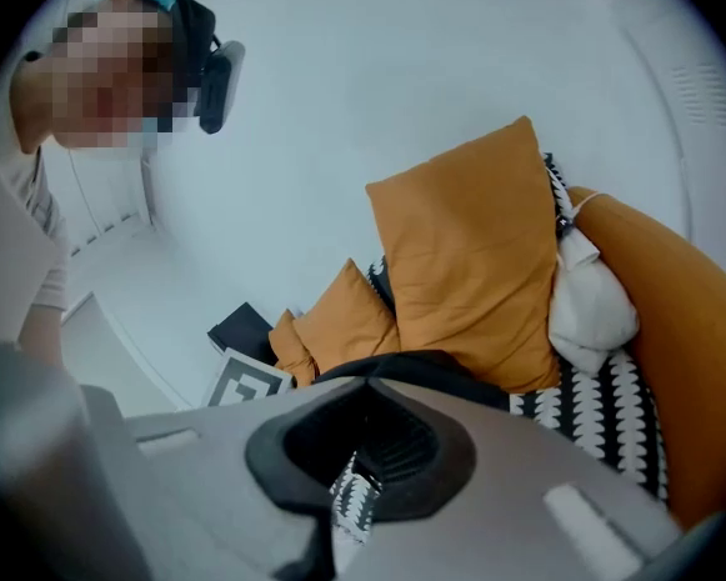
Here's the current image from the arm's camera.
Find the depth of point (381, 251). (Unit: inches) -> Roughly 24.6 in from the viewpoint.
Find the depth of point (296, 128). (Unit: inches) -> It's roughly 18.6 in from the lens.
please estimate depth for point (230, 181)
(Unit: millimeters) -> Maybe 729 mm.
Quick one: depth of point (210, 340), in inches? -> I'd say 47.6 in.
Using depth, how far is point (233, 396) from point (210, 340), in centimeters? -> Close to 155.3 cm.
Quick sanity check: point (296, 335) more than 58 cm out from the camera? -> Yes.
